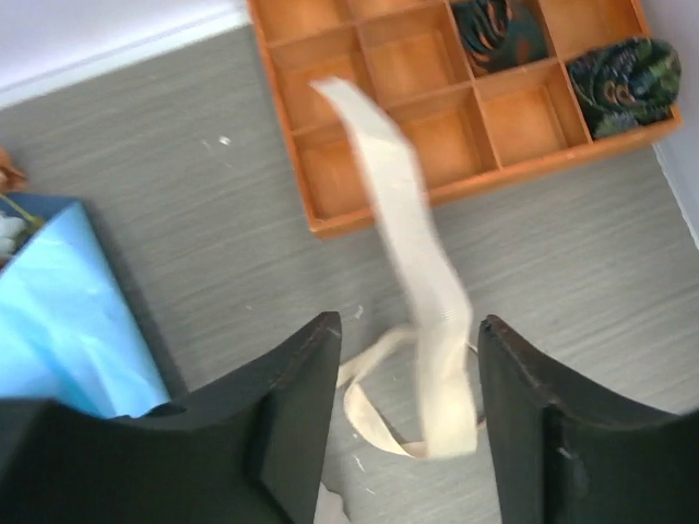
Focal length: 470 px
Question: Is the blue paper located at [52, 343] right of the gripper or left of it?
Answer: Left

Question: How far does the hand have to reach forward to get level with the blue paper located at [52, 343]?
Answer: Approximately 10.9 cm

